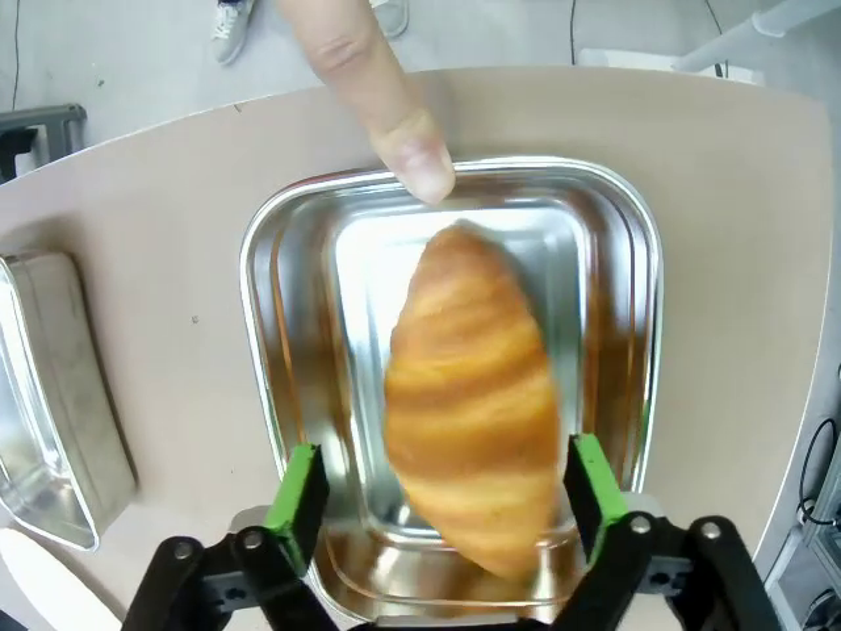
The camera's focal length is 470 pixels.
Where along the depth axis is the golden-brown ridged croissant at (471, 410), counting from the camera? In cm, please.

15 cm

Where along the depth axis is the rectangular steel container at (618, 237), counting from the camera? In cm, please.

15 cm

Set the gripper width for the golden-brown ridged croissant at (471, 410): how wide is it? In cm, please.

6 cm

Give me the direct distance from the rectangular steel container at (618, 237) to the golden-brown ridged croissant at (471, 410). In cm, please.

7 cm

